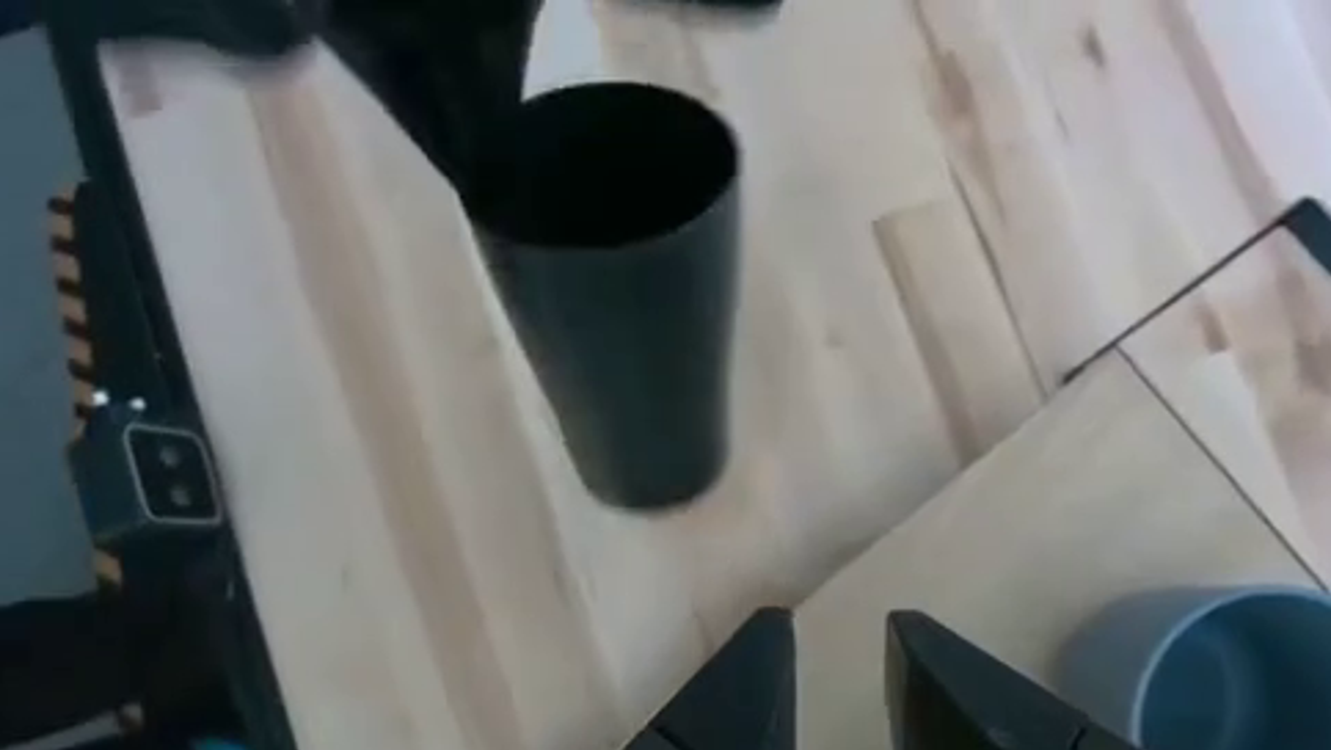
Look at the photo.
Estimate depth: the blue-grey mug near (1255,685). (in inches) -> 12.7 inches
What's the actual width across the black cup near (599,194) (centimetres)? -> 6.4 centimetres
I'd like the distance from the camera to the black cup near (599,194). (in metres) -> 0.269 metres
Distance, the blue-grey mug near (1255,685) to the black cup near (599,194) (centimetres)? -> 28.2 centimetres
